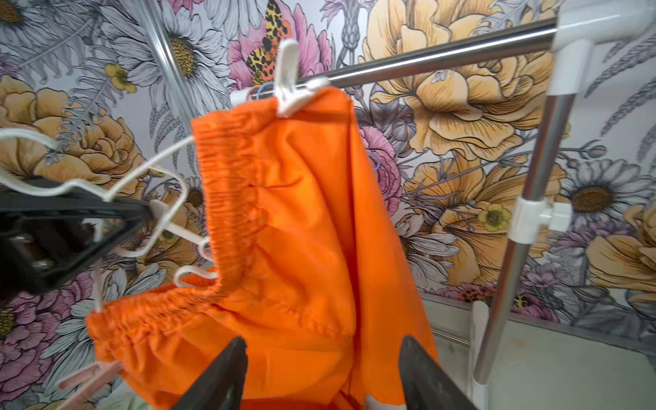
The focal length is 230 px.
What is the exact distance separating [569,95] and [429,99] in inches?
11.45

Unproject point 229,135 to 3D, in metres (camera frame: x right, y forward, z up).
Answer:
(-0.068, 0.169, 0.054)

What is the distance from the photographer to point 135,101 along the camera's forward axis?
63.2 centimetres

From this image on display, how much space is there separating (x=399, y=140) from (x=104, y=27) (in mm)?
766

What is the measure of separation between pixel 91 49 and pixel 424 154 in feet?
2.689

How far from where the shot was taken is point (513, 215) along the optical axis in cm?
27.1

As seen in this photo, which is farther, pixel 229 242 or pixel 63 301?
pixel 63 301

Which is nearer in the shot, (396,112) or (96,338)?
(96,338)

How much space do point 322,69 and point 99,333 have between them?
55.7cm

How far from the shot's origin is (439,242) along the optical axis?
1.946ft

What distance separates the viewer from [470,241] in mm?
555

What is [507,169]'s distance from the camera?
456 mm

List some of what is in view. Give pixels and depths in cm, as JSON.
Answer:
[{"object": "white plastic clothespin", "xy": [289, 76], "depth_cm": 16.7}, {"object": "orange fabric shorts", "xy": [301, 231], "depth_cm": 18.7}]

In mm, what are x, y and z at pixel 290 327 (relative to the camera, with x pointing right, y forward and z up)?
(-28, 205, -94)

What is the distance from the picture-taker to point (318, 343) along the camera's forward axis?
206 mm

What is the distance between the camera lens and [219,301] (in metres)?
0.199

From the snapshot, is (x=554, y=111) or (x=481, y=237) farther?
(x=481, y=237)

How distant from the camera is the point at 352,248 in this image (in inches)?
8.42
